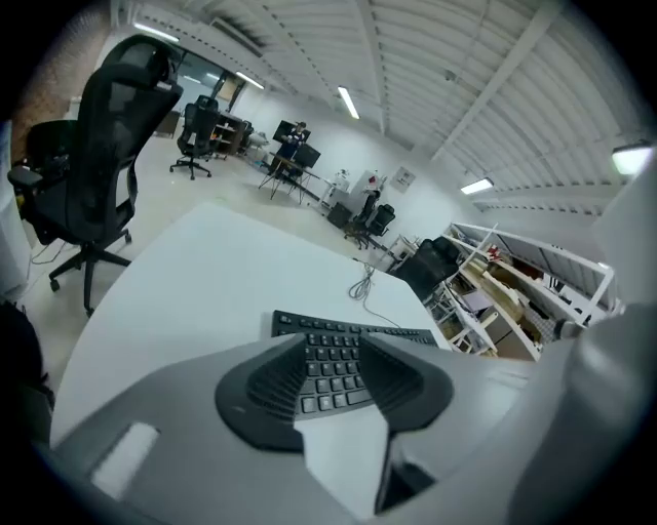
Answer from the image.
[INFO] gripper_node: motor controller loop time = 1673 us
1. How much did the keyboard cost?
Can't tell from the photo.
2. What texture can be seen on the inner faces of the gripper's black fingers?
The inner faces of the fingers have fine ridges.
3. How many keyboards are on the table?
There is one keyboard on the table.
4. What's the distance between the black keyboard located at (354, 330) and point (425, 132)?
Just about 4.05 m.
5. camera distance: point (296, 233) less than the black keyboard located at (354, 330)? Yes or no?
No.
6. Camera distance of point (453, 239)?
Approximately 2.88 m.
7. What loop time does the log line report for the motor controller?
1673 us
